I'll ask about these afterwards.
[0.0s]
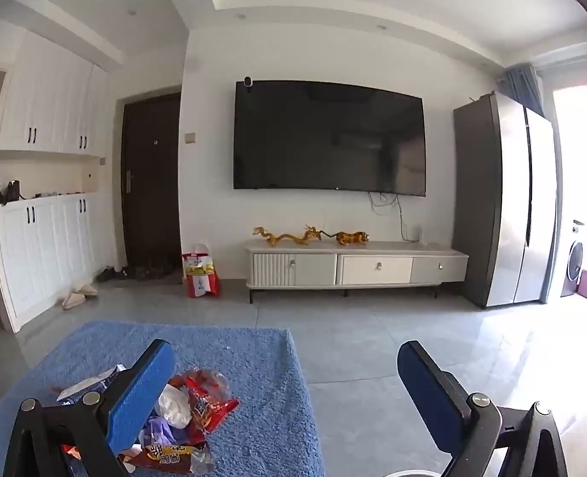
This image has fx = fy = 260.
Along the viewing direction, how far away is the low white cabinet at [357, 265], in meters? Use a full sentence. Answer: The range from the camera to the low white cabinet at [357, 265] is 1.86 meters.
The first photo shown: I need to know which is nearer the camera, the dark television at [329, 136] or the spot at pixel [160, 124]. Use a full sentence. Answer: Of the spot at pixel [160, 124] and the dark television at [329, 136], the one nearer the lens is the dark television at [329, 136].
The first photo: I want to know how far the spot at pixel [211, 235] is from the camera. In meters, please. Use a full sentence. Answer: The estimated depth of the spot at pixel [211, 235] from the camera is 2.06 meters.
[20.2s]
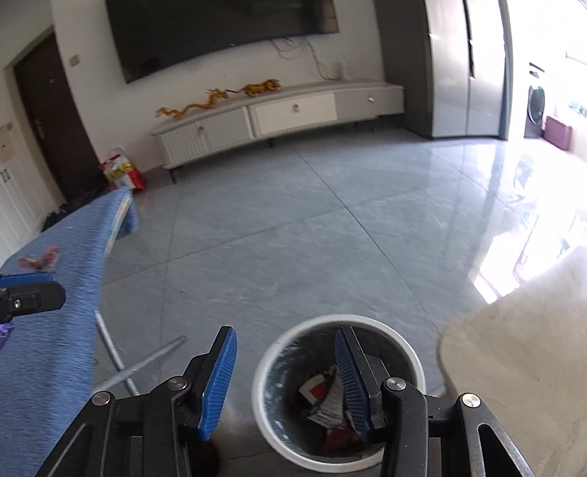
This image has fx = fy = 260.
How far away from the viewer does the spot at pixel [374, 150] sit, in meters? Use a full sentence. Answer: From the lens, the spot at pixel [374, 150] is about 1.57 meters away.
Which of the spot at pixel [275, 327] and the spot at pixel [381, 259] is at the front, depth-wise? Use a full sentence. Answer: Comparing how far the spot at pixel [275, 327] and the spot at pixel [381, 259] are from the camera, the nearer is the spot at pixel [275, 327].
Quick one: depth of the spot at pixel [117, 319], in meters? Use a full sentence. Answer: Seen from the camera, the spot at pixel [117, 319] lies at a depth of 0.80 meters.
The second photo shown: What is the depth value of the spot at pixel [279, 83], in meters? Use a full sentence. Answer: The range from the camera to the spot at pixel [279, 83] is 1.72 meters.
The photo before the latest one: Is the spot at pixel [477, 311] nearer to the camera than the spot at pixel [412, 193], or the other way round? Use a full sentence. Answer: The spot at pixel [412, 193] and the spot at pixel [477, 311] differ in depth, and the closer of them is the spot at pixel [477, 311].
